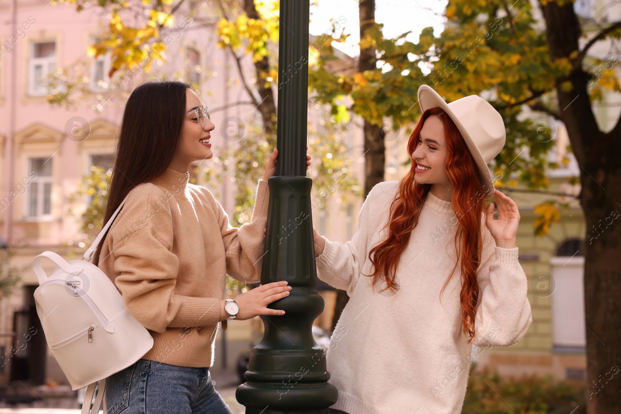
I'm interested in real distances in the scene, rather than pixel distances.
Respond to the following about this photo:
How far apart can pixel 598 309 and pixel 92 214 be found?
819 centimetres

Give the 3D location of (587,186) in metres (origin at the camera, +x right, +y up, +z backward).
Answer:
(2.65, 0.20, -6.23)

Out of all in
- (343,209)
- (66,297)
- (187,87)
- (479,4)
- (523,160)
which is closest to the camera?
(66,297)

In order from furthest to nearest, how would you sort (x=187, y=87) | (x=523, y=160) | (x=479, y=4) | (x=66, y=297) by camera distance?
(x=523, y=160)
(x=479, y=4)
(x=187, y=87)
(x=66, y=297)

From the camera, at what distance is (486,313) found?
8.13ft

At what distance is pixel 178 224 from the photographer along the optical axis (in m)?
2.43

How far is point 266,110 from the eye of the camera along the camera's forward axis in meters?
7.52

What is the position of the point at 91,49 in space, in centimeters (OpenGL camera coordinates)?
(-251, 182, -748)

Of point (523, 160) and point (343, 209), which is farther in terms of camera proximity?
point (343, 209)

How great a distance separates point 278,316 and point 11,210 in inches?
770

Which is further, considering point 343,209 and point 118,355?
point 343,209

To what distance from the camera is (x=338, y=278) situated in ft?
8.94

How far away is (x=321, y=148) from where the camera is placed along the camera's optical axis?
11.6 m

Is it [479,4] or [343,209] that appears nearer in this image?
[479,4]

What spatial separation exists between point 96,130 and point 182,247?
18.0 m

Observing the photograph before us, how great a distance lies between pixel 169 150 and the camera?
98.0 inches

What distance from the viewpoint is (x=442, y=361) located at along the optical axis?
2506 millimetres

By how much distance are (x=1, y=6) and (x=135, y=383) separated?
2207 centimetres

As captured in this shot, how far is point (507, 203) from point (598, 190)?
4014 millimetres

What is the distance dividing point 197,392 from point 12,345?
12.2 metres

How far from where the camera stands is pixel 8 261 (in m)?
16.5

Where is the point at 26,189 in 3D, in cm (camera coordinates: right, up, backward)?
(-855, 51, -1958)

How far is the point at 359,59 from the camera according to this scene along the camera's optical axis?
651 centimetres
